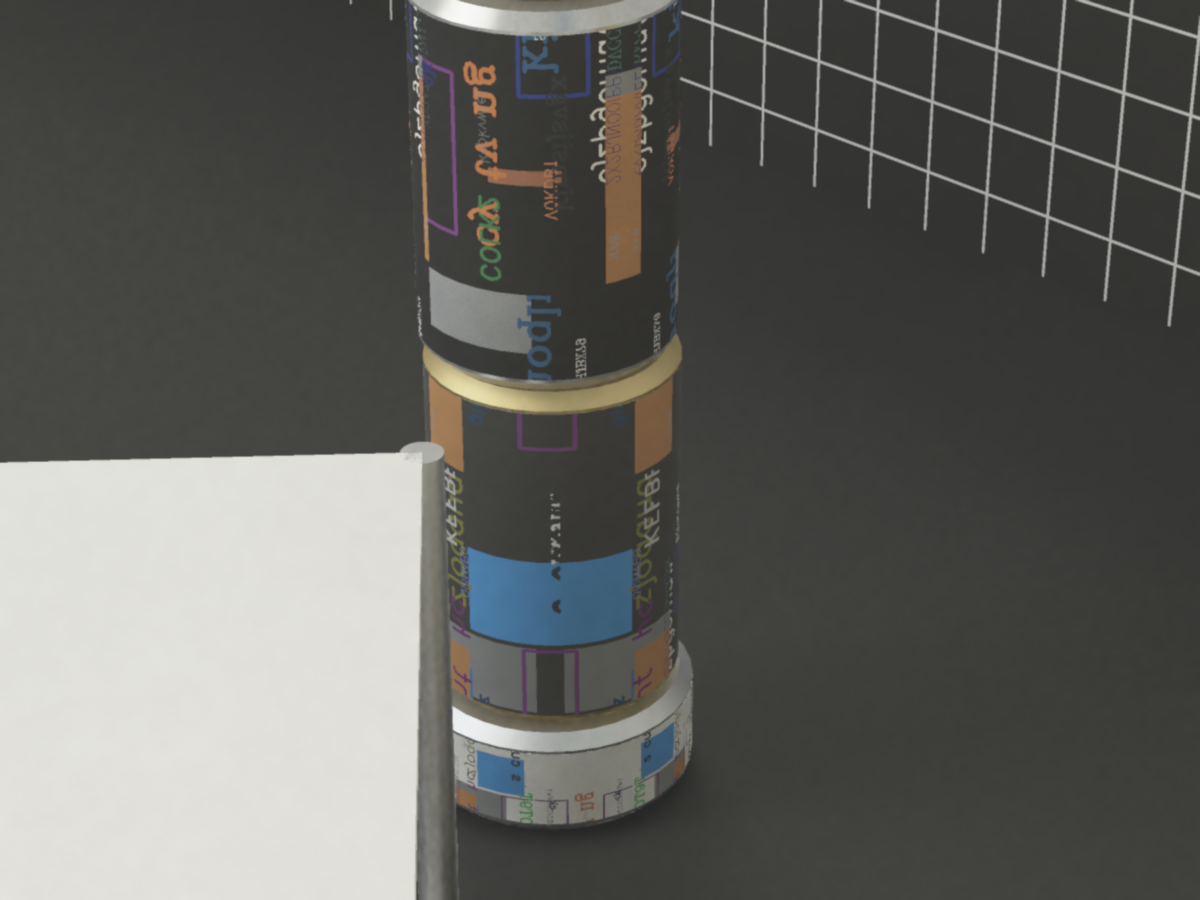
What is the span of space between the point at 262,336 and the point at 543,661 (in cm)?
34.8

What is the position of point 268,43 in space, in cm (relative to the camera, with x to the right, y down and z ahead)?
(-16.2, -19.9, 142.5)

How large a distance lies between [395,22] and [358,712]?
3.009 feet

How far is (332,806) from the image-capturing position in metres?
0.546

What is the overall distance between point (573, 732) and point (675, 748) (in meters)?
0.039

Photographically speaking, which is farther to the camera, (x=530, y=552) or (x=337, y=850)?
(x=530, y=552)

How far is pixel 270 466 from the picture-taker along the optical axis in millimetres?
659

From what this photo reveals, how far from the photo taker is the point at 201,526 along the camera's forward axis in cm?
63.6

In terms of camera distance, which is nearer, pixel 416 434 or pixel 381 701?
pixel 381 701

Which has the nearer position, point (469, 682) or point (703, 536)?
point (469, 682)

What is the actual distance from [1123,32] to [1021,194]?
92mm

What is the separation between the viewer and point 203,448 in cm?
107.1

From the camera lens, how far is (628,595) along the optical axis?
0.837 m

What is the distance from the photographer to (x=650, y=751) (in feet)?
2.831

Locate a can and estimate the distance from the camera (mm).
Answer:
(561, 537), 819 mm

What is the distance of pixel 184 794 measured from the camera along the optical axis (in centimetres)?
55.0

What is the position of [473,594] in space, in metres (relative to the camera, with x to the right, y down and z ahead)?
(-0.036, 0.042, 0.838)

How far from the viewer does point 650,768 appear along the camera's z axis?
0.866 meters
